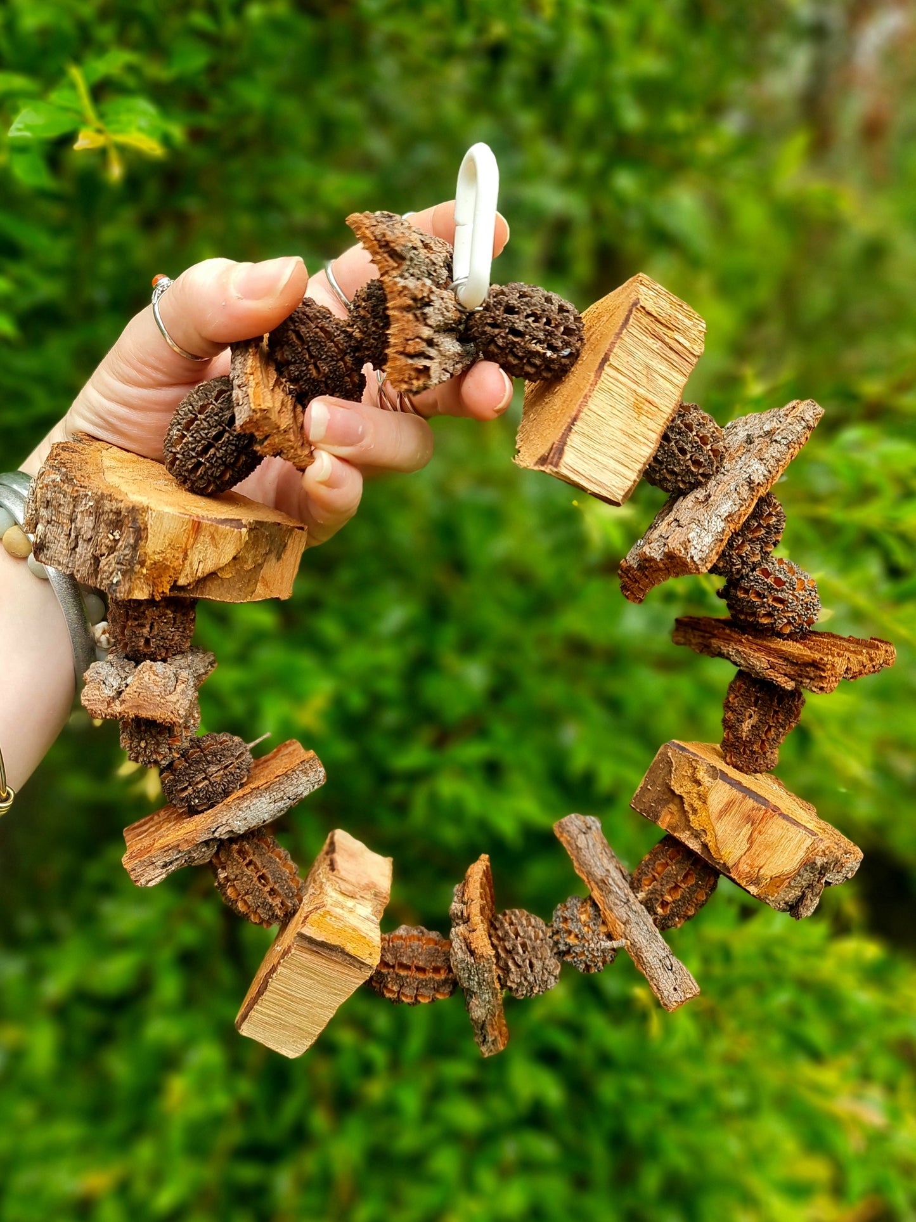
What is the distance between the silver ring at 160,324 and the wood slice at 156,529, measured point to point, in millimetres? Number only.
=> 74
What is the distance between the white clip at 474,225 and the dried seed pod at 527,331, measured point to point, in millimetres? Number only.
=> 26
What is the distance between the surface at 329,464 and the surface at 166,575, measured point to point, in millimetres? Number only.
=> 69
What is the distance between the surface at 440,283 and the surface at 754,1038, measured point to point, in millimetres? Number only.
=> 279
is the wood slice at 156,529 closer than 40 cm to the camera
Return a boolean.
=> True
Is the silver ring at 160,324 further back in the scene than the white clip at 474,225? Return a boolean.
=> True
